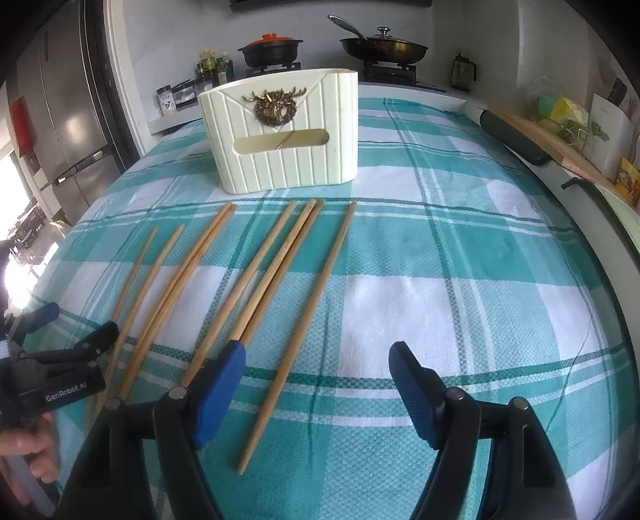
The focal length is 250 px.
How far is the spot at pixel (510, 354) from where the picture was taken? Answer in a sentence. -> Looking through the camera, the spot at pixel (510, 354) is about 12.2 cm away.
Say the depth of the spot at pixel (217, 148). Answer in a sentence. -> The range from the camera to the spot at pixel (217, 148) is 21.5 cm.
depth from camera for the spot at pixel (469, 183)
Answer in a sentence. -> In camera coordinates, the spot at pixel (469, 183) has a depth of 25.0 cm.
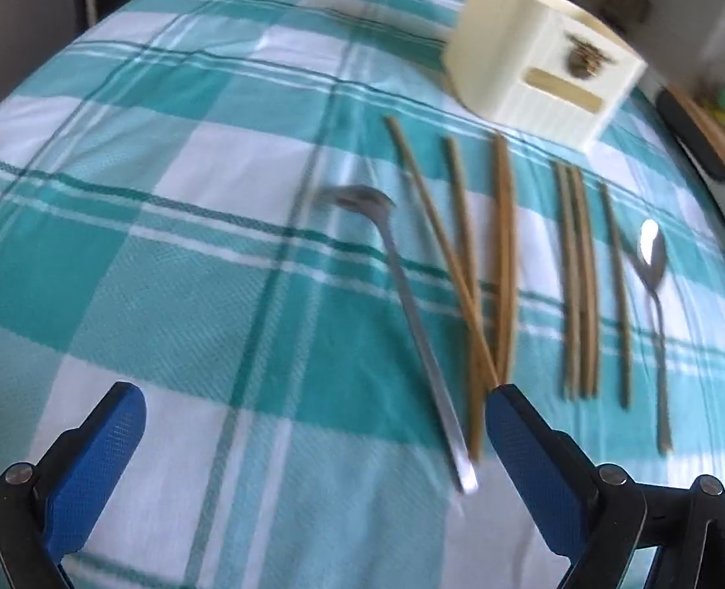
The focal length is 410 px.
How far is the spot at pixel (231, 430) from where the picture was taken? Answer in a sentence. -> Looking through the camera, the spot at pixel (231, 430) is about 14.8 cm away.
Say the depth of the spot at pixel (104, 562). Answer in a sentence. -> The range from the camera to the spot at pixel (104, 562) is 10.3 cm.
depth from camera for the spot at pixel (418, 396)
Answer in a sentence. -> In camera coordinates, the spot at pixel (418, 396) has a depth of 17.9 cm.
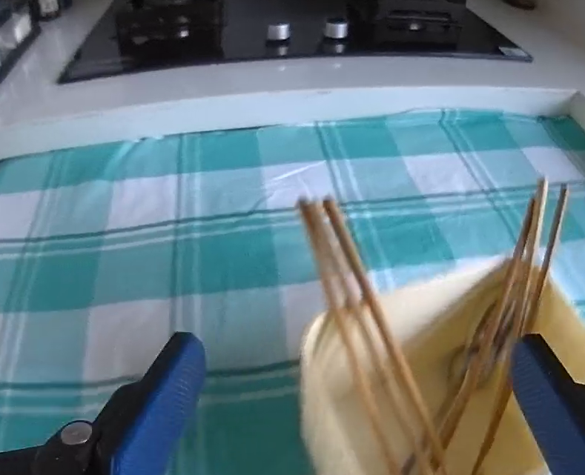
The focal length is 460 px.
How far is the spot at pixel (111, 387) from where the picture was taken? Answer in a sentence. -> Looking through the camera, the spot at pixel (111, 387) is about 33.1 cm away.
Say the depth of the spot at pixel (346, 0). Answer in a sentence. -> The range from the camera to the spot at pixel (346, 0) is 80.3 cm.
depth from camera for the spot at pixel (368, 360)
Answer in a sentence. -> In camera coordinates, the spot at pixel (368, 360) has a depth of 26.0 cm.
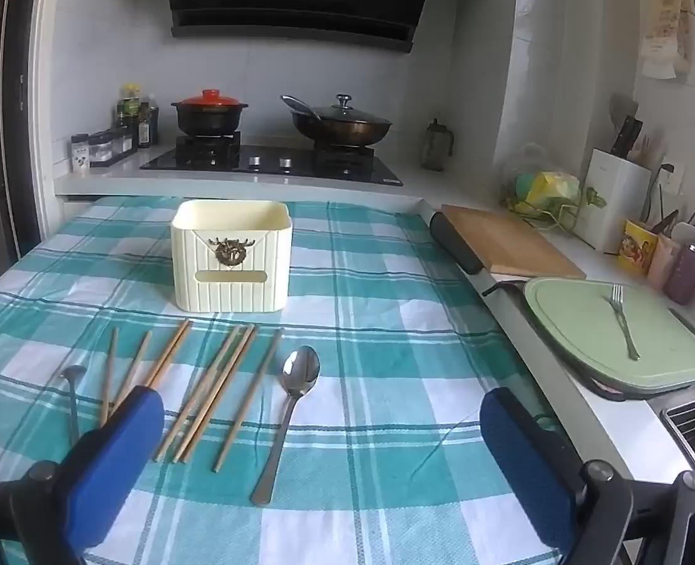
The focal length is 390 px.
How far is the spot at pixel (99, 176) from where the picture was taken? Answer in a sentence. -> Looking through the camera, the spot at pixel (99, 176) is about 85.4 cm away.
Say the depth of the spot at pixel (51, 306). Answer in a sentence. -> The range from the camera to the spot at pixel (51, 306) is 44.7 cm.
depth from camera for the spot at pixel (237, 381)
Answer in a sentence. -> In camera coordinates, the spot at pixel (237, 381) has a depth of 40.6 cm.
